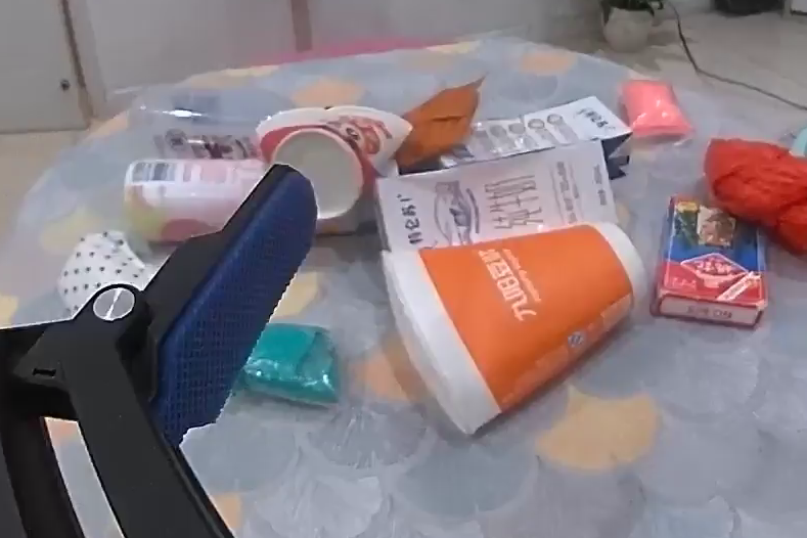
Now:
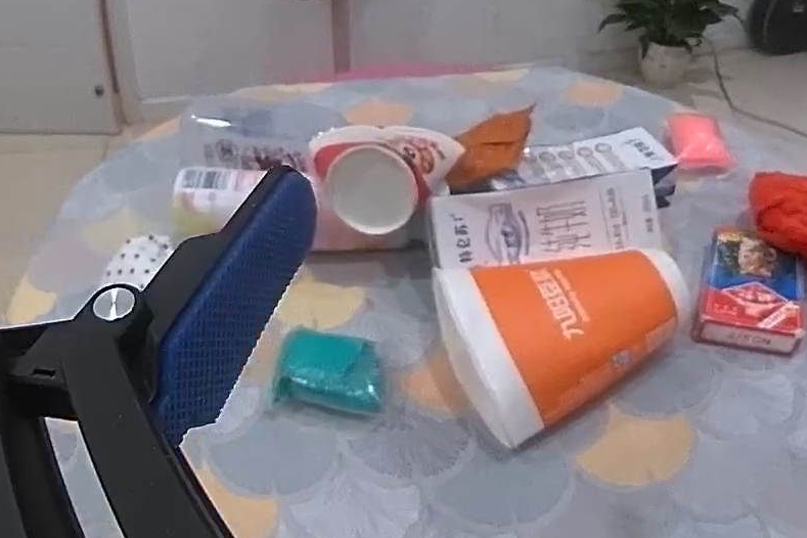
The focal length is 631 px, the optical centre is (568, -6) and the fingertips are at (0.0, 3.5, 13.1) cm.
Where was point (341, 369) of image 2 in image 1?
[295, 360]
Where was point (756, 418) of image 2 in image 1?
[721, 395]
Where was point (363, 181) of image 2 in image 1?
[305, 165]
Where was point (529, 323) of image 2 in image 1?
[480, 306]
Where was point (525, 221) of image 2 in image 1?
[473, 199]
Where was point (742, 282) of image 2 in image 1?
[700, 254]
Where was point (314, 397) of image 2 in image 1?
[271, 389]
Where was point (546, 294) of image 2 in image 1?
[496, 274]
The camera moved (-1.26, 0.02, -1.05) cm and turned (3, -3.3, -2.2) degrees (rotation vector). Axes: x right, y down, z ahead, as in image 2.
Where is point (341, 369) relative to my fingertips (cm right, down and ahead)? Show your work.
Match in image 1: (295, 360)
Lens distortion: too large to triangulate
Depth ≈ 23.6 cm
Right of the camera ≈ -10.3 cm
Down from the camera ≈ 17.0 cm
Offset = (right, down, depth) - fingertips = (-10.3, 17.0, 23.6) - (0.0, 3.5, 13.1) = (-10.3, 13.5, 10.5) cm
Between the fingers? no
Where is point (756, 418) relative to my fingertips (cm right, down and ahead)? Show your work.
Match in image 1: (721, 395)
Lens distortion: too large to triangulate
Depth ≈ 25.0 cm
Right of the camera ≈ 9.3 cm
Down from the camera ≈ 21.0 cm
Offset = (right, down, depth) - fingertips = (9.3, 21.0, 25.0) - (0.0, 3.5, 13.1) = (9.3, 17.5, 11.9) cm
Between the fingers? no
